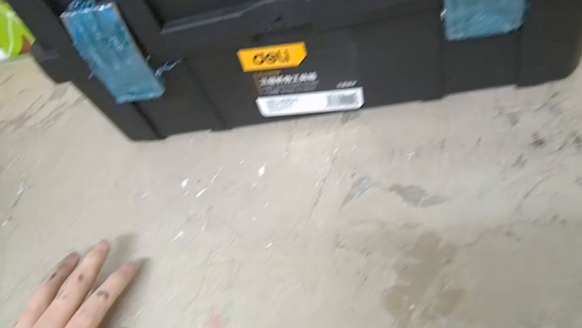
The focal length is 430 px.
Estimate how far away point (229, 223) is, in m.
0.332
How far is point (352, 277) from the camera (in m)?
0.279
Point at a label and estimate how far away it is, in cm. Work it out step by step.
Pixel: (323, 101)
Edge pixels: (258, 108), (363, 97)
Size in the image = √((363 - 258)² + (108 - 97)²) = 106 px
Actual size ≈ 8.8 cm
Depth = focal length · actual size / size in the image = 430 · 8.8 / 106 = 35.7 cm
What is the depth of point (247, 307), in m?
0.288
